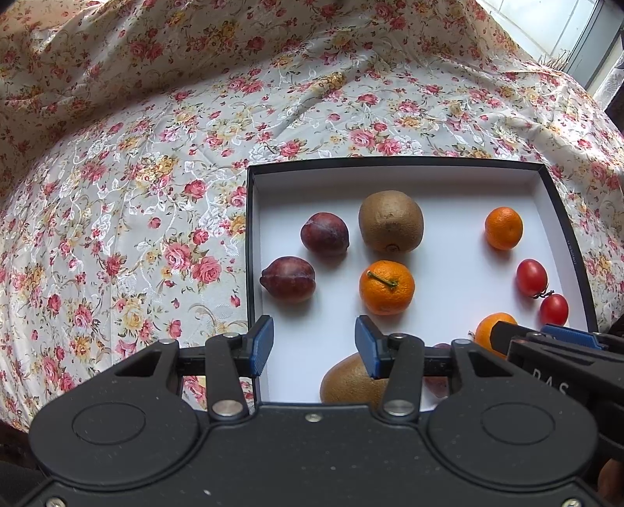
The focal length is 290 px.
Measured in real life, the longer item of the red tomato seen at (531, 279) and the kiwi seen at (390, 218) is the kiwi.
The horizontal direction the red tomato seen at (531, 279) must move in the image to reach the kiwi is left.
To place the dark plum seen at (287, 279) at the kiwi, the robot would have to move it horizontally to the right in the image.
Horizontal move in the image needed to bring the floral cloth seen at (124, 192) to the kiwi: right.
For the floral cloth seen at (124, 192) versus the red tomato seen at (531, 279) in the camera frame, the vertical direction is up.
